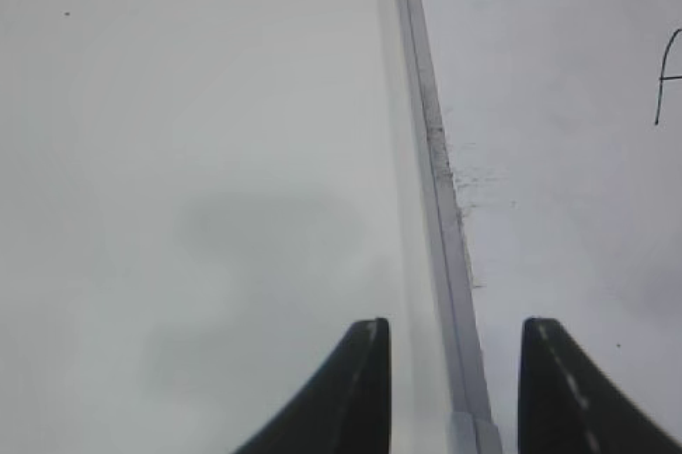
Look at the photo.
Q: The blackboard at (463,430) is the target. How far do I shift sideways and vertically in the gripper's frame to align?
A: 0.3 inches to the right, then 5.6 inches down
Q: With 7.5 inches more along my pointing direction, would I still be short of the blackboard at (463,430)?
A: No
